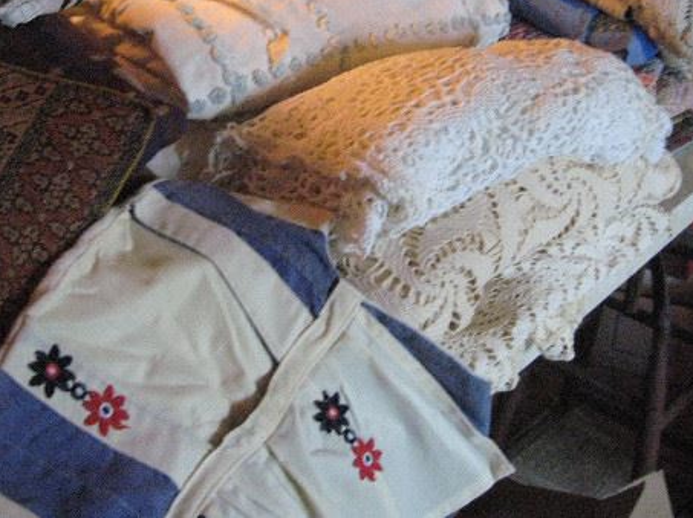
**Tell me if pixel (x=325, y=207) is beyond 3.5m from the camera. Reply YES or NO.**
NO

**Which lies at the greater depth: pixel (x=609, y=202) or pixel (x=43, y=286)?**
pixel (x=609, y=202)

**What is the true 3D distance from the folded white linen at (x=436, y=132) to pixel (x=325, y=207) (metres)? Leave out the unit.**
0.13

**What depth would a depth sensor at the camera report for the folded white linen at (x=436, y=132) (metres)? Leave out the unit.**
1.47

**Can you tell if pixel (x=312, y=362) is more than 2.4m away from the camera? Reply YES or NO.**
NO

